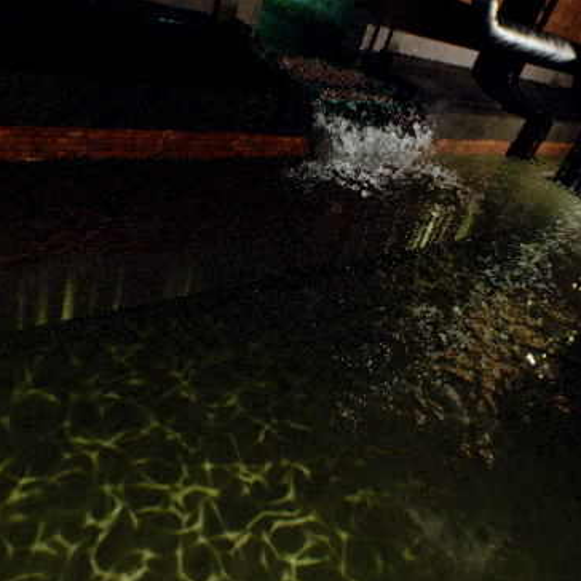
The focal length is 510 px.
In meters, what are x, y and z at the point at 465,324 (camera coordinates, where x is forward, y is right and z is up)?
(14.18, 4.84, -0.85)

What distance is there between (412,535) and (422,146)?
825 cm

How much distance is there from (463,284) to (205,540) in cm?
1081

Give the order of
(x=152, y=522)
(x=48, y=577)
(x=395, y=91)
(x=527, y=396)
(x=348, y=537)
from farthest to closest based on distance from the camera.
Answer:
1. (x=527, y=396)
2. (x=395, y=91)
3. (x=348, y=537)
4. (x=152, y=522)
5. (x=48, y=577)

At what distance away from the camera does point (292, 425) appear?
987 cm

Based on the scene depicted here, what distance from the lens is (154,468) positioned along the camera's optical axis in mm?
8417

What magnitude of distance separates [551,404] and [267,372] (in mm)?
6856

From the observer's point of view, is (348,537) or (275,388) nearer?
(348,537)

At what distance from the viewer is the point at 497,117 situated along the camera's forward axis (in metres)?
13.2

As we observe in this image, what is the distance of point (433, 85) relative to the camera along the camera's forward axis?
1326 cm

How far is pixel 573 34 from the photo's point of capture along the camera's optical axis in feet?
57.0

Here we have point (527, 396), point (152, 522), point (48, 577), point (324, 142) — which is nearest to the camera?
point (48, 577)

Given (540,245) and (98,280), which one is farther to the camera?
(540,245)

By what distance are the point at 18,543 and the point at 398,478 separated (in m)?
6.13

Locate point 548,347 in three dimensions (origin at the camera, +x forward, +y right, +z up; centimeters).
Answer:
(1351, 678, -139)

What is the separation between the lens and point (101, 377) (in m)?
8.93

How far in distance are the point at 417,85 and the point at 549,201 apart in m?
5.50

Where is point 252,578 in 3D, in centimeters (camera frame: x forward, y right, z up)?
(779, -51, -397)

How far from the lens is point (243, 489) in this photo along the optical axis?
877 centimetres

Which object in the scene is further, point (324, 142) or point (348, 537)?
point (324, 142)

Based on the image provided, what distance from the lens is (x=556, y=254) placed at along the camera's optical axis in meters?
20.0

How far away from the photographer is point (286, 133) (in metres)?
9.06

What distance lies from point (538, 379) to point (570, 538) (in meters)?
3.86
